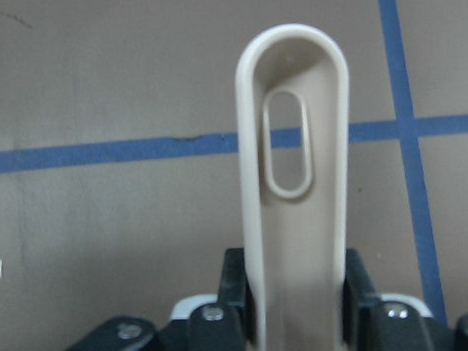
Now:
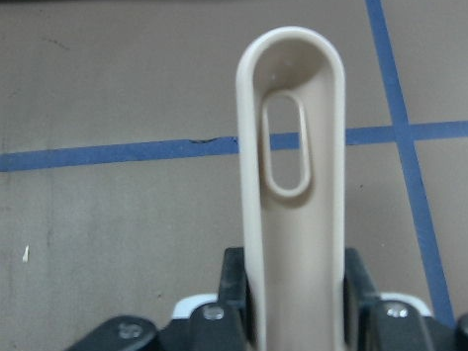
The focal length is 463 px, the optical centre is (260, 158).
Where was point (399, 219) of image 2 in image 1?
[398, 225]
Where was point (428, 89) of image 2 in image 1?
[438, 77]
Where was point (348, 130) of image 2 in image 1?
[350, 127]
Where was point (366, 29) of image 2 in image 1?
[373, 3]
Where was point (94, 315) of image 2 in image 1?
[77, 331]
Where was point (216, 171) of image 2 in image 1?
[203, 173]
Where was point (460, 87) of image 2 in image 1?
out of view
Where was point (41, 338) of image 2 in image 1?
out of view
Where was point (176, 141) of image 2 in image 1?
[158, 139]
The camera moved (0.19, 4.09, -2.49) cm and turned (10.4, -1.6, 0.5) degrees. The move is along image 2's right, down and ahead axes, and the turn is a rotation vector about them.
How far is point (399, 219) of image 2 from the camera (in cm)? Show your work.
Match in image 1: (398, 225)
Lens distortion: small
Without the rotation = (398, 225) rotated by (-10.4, 1.6, -0.5) degrees = (420, 314)
Parallax in y = 314 - 219 = 95 px
Pixels from centre = 314 - 158 = 156 px
Depth = (focal length * move down - pixels from centre * move ahead) / parallax = (463 * 4.09 - 156 * (-2.49)) / 95 = (1893.67 - (-388.44)) / 95 = 2282.11 / 95 = 24.0 cm
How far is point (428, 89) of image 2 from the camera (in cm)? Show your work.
Match in image 1: (438, 77)
Lens distortion: small
Without the rotation = (438, 77) rotated by (-10.4, 1.6, -0.5) degrees = (450, 160)
Parallax in y = 160 - 89 = 71 px
Pixels from centre = 160 - 158 = 2 px
Depth = (focal length * move down - pixels from centre * move ahead) / parallax = (463 * 4.09 - 2 * (-2.49)) / 71 = (1893.67 - (-4.98)) / 71 = 1898.65 / 71 = 26.7 cm
